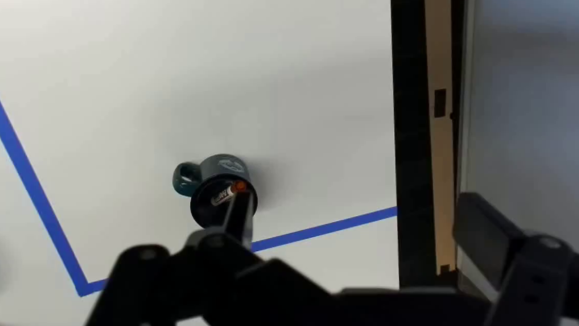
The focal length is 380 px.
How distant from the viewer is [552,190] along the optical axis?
4.115 ft

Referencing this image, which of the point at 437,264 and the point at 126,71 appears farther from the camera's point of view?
the point at 437,264

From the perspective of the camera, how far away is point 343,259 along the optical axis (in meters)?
0.807

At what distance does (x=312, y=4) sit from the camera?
1.895 feet

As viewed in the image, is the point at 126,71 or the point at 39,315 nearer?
the point at 126,71

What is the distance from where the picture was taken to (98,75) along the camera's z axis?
552mm

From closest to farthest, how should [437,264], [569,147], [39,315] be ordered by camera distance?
[39,315] → [569,147] → [437,264]

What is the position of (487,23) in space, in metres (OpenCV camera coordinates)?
(0.701, -0.492, 1.356)

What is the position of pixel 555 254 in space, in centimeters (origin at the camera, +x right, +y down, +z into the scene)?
(7.7, 2.7, 11.2)

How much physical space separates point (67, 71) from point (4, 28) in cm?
8.9

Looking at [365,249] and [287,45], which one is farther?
[365,249]

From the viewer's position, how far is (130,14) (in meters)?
0.529

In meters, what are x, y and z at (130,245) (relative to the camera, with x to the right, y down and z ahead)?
(-0.289, 0.150, 0.680)

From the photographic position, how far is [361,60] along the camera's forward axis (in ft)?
2.074

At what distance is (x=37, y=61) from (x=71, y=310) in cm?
46.8

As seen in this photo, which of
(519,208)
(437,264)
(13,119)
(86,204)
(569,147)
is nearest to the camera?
(13,119)

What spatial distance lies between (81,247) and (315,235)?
43.2cm

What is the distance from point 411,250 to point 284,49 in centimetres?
157.5

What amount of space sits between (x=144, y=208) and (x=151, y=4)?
1.094 ft

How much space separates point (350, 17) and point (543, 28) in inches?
34.20

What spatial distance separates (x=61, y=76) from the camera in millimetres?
541

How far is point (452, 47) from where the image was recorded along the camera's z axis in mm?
1504

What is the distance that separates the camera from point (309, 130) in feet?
2.179
